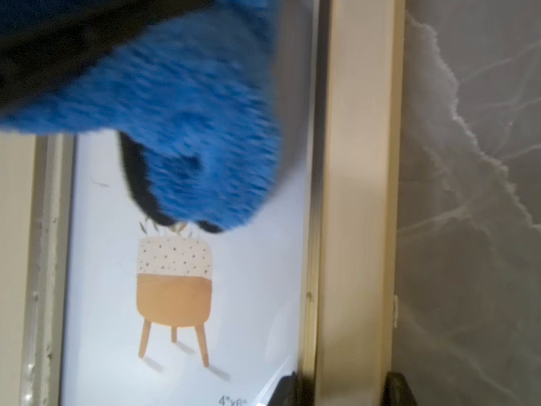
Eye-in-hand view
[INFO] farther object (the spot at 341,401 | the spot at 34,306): The spot at 34,306.
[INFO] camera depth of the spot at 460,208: 0.085 m.
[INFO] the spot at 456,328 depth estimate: 0.085 m.
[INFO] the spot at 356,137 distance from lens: 0.088 m.
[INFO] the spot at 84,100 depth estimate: 0.077 m.
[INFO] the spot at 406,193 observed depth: 0.092 m.
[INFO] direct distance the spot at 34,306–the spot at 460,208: 0.155 m.
